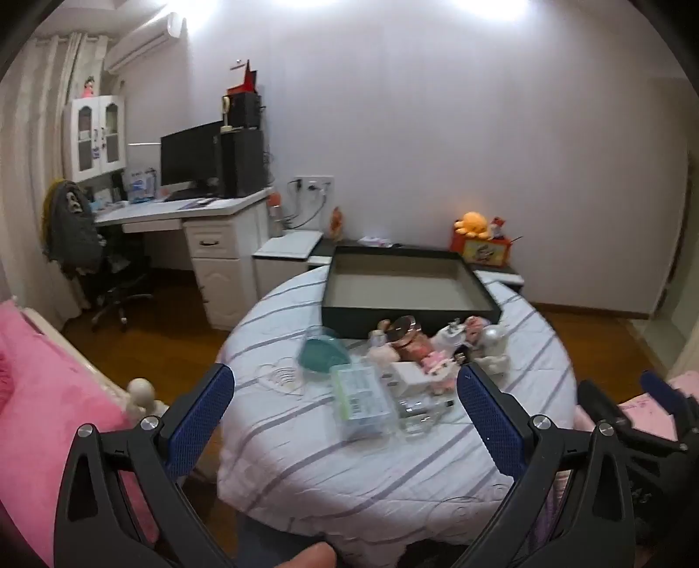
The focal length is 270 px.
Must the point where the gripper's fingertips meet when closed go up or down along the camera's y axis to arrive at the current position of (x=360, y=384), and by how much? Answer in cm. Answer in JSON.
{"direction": "down", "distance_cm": 7.0}

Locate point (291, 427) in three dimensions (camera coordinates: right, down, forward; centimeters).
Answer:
(-5.6, 15.1, 25.8)

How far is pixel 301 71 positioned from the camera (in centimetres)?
117.7

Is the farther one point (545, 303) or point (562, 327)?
point (545, 303)

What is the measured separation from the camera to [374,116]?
4.186 ft

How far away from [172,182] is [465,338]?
1876mm

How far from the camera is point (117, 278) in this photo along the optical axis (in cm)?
132.0

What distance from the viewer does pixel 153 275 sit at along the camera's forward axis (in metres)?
2.012

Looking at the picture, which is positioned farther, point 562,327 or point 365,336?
point 562,327

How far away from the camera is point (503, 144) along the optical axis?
121.5cm

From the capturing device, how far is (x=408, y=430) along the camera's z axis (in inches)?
10.05

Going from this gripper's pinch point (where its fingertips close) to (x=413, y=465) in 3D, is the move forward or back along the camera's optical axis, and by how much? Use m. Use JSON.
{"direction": "forward", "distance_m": 0.086}

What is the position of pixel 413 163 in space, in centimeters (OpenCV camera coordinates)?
(39.7, -70.5, 138.0)

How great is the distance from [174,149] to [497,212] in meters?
2.097

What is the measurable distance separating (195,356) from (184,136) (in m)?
1.342

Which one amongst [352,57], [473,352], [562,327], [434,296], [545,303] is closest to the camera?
[473,352]

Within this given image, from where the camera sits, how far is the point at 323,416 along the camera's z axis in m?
0.274

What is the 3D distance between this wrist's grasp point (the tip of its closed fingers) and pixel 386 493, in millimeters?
173

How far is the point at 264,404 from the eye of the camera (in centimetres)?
28.4

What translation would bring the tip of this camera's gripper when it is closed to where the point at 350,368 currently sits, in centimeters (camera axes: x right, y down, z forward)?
(0.9, 5.8, 16.9)

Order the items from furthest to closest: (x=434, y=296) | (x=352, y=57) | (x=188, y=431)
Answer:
(x=352, y=57), (x=434, y=296), (x=188, y=431)

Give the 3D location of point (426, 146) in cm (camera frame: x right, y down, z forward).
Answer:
(46.8, -79.5, 131.8)

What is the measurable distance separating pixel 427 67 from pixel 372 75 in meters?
0.325

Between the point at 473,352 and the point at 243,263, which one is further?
the point at 243,263

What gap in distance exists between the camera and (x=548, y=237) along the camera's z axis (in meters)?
1.416

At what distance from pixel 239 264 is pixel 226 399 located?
1244mm

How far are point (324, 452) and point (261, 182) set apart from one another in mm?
1502
